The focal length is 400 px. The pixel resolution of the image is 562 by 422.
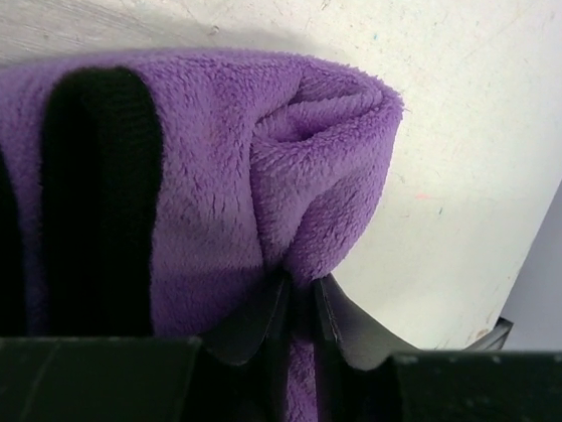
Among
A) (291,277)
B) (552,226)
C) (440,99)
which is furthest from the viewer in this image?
(552,226)

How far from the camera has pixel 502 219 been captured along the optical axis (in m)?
0.34

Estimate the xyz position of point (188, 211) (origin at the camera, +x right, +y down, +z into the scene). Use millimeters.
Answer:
(-22, 0, 96)

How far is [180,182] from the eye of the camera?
9.1 centimetres

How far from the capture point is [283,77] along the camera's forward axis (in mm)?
107

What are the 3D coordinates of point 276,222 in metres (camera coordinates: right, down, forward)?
(-0.001, 0.003, 0.115)

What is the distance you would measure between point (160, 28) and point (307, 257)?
0.236 ft

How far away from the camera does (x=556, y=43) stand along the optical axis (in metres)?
0.27

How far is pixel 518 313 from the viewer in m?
0.54

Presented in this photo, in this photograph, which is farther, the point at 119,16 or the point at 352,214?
the point at 352,214

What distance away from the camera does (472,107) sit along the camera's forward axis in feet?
0.72

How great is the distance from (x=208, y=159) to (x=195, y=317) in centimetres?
4.6

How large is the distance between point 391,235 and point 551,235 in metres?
0.42

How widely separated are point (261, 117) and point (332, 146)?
0.067ft

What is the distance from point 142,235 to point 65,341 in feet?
0.17

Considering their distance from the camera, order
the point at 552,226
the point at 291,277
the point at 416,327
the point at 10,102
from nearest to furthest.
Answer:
1. the point at 10,102
2. the point at 291,277
3. the point at 416,327
4. the point at 552,226

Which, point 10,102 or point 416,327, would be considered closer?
point 10,102

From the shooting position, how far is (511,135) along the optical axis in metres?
0.28

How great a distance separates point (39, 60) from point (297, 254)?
79 mm

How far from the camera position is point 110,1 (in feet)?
0.28

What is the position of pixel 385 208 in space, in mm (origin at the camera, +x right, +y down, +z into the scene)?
(52, -1, 195)

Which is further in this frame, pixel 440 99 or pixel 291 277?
pixel 440 99

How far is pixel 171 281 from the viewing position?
0.332 feet
